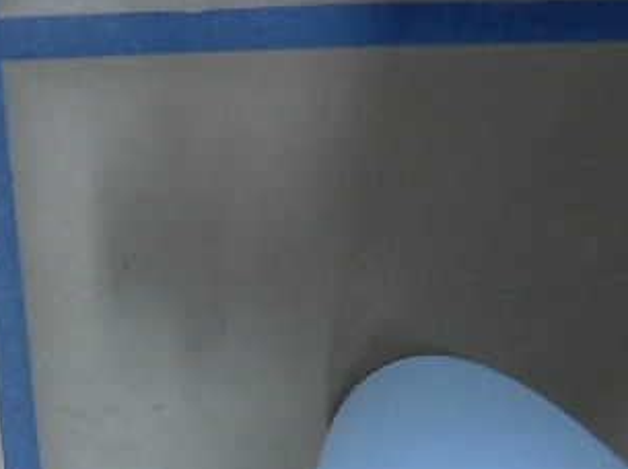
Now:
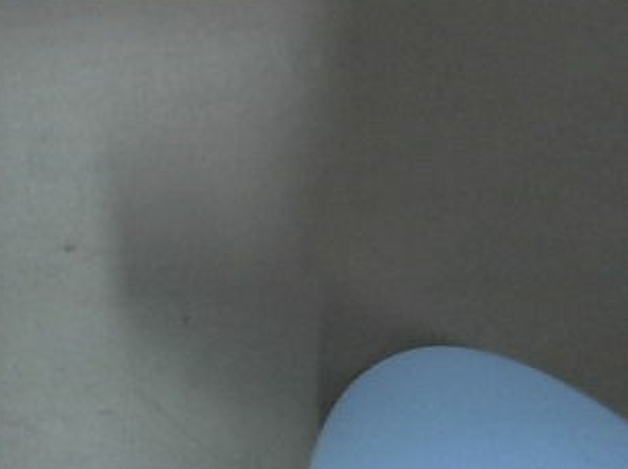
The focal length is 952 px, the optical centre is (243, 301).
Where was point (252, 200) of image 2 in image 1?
[279, 226]
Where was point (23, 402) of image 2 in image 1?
[83, 398]
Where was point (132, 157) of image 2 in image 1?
[179, 190]
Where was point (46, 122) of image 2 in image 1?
[108, 161]
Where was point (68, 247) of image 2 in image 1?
[124, 266]
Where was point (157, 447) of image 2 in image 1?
[197, 437]
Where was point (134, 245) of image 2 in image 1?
[180, 264]
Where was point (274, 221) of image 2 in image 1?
[298, 243]
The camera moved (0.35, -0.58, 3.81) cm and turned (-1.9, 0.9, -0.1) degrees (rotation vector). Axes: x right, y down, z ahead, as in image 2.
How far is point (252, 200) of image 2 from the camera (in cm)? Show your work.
In image 1: (279, 226)
Lens distortion: small
Without the rotation = (279, 226) rotated by (1.9, -0.9, 0.1) degrees = (264, 194)
Parallax in x = 264 − 252 = 12 px
Pixels from centre = 264 − 243 = 21 px
Depth = (focal length × move right − pixels from centre × move ahead) / parallax = (952 × 0.35 − 21 × 3.81) / 12 = (333.2 − 80.01) / 12 = 253.19 / 12 = 21.1 cm
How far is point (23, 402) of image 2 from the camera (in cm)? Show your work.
In image 1: (83, 398)
Lens distortion: small
Without the rotation = (83, 398) rotated by (1.9, -0.9, 0.1) degrees = (68, 366)
Parallax in x = 68 − 23 = 45 px
Pixels from centre = 68 − 243 = -175 px
Depth = (focal length × move right − pixels from centre × move ahead) / parallax = (952 × 0.35 − (-175) × 3.81) / 45 = (333.2 − (-666.75)) / 45 = 999.95 / 45 = 22.2 cm
